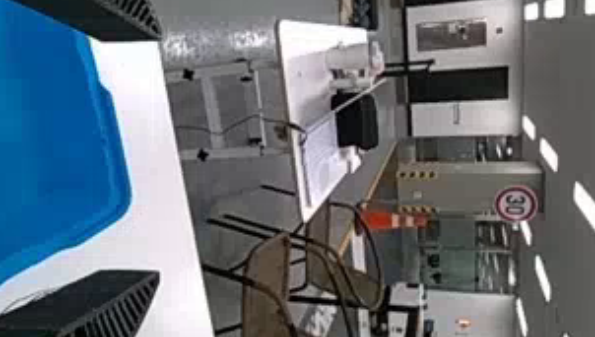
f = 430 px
estimated depth of the spot at pixel <448, 52>: 28 ft.
the spot at pixel <203, 229> depth estimate: 7 ft.
line length the spot at pixel <304, 156> to the spot at pixel <584, 146>: 17 ft.
